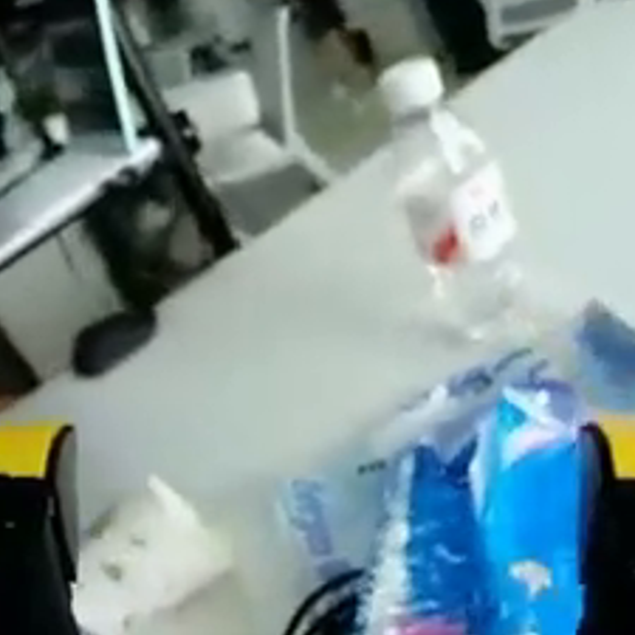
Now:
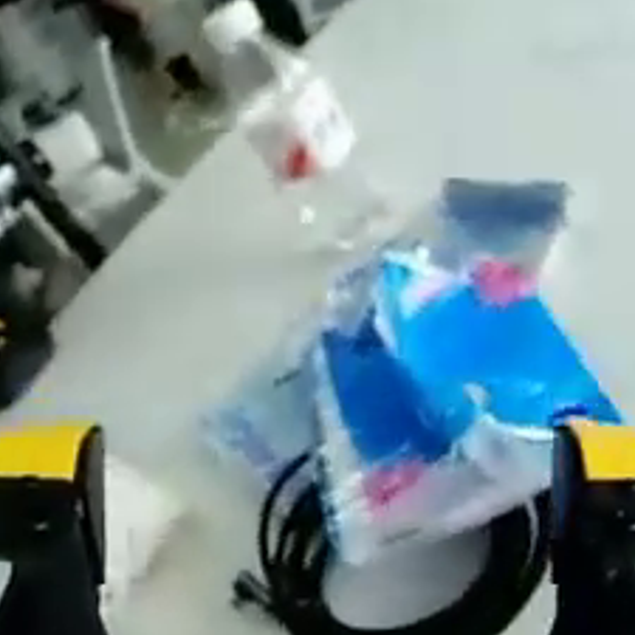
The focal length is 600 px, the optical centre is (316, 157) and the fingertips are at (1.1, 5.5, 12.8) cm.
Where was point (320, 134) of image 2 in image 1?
[476, 225]
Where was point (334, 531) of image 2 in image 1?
out of view
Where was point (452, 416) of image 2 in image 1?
[504, 615]
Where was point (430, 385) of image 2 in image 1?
[497, 561]
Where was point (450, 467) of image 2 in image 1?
out of view
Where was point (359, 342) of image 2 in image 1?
[451, 470]
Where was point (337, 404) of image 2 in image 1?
[406, 527]
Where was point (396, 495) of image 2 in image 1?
out of view
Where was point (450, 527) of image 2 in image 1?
out of view
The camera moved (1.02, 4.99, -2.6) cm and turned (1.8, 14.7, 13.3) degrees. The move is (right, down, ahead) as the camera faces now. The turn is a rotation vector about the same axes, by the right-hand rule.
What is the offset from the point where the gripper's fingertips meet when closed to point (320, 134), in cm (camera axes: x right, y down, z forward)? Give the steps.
Same point in image 1: (476, 225)
Lens distortion: small
Without the rotation = (476, 225) rotated by (-1.8, -14.7, -13.3) degrees = (333, 221)
Parallax in y = 221 − 134 = 87 px
Pixels from centre = 221 − 157 = 64 px
Depth = (focal length × move down − pixels from centre × move ahead) ÷ parallax = (600 × 4.99 − 64 × (-2.6)) ÷ 87 = (2994 − (-166.4)) ÷ 87 = 3160.4 ÷ 87 = 36.3 cm
Right of the camera = (x − centre x) × depth ÷ focal length = (320 − 316) × 36.3 ÷ 600 = 0.2 cm
Down from the camera = (y − centre y) × depth ÷ focal length = (134 − 157) × 36.3 ÷ 600 = -1.4 cm
Offset = (right, down, depth) − fingertips = (0.2, -1.4, 36.3) − (1.1, 5.5, 12.8) = (-0.9, -6.9, 23.5) cm
Between the fingers? no
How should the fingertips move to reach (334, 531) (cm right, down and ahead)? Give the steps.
Same point in image 1: out of view, so can't triangulate
Depth ≈ 17.5 cm
Right of the camera ≈ 0.6 cm
Down from the camera ≈ 12.8 cm
Offset = (right, down, depth) − fingertips = (0.6, 12.8, 17.5) − (1.1, 5.5, 12.8) = (-0.5, 7.3, 4.7) cm
Between the fingers? no
